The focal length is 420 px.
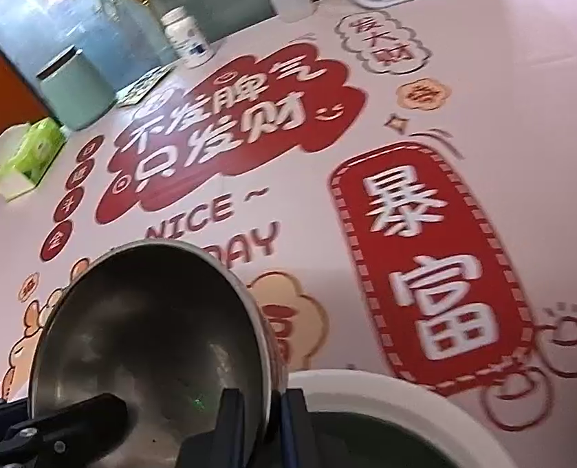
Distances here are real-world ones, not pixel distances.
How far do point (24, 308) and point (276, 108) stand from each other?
358 millimetres

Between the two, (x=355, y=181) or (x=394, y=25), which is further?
(x=394, y=25)

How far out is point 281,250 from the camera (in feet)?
1.013

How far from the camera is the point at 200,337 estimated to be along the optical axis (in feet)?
0.508

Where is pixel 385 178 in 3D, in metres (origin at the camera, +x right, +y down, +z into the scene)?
(0.075, -0.044, 0.319)

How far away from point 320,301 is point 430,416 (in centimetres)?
10.9

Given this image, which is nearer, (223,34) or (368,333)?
(368,333)

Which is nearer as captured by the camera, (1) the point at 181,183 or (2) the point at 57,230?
(1) the point at 181,183

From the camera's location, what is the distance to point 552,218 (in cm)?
24.1

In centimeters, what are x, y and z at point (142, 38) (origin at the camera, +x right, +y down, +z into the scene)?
(-26.7, -38.3, 70.8)

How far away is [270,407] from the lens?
109 millimetres

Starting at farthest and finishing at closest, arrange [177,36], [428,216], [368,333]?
[177,36] > [428,216] > [368,333]

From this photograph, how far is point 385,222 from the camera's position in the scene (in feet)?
0.953

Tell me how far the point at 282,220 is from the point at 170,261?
184mm

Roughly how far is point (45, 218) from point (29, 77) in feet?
1.340

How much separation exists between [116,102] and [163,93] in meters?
0.133

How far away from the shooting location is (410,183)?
0.305 meters

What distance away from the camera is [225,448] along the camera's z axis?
0.276 feet

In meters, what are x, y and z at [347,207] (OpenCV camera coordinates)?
(0.044, -0.020, 0.312)

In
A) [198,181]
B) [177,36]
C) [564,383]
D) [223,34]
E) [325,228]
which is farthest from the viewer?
[223,34]

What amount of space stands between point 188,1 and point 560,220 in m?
0.702

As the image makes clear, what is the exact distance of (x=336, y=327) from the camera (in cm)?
25.0

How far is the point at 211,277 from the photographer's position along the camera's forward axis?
144 mm
